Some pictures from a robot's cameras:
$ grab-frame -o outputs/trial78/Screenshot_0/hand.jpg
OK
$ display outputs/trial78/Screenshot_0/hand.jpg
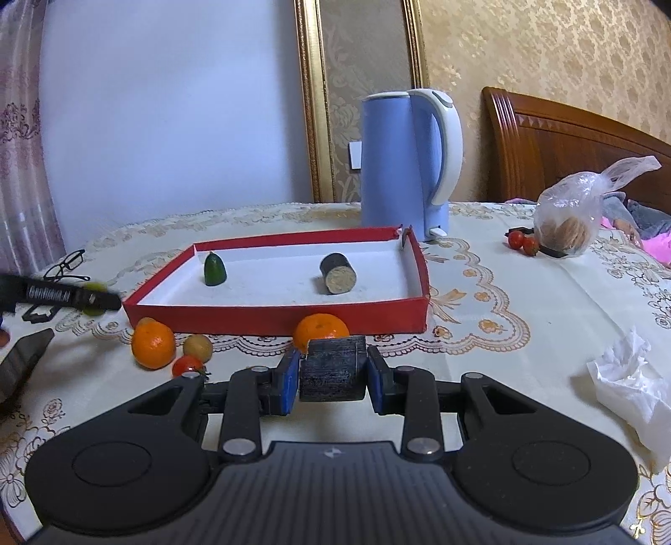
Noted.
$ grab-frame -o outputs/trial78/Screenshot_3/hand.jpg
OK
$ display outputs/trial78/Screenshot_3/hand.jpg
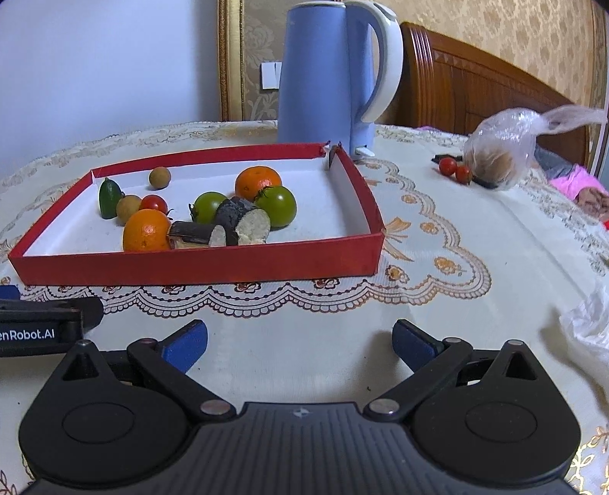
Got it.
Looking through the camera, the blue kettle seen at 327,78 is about 32.1 cm away.
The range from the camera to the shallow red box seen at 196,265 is 16.9 cm.
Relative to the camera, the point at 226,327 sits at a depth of 15.8 cm.
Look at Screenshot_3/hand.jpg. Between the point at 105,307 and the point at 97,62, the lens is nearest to the point at 105,307.
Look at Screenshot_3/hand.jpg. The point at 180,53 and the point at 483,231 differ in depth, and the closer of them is the point at 483,231.
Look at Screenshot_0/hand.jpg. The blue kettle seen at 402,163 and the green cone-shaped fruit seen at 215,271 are 29.7 cm apart.
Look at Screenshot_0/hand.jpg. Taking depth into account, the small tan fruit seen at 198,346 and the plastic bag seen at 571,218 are 47.0 cm apart.
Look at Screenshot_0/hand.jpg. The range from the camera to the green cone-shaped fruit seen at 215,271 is 37.6 cm.
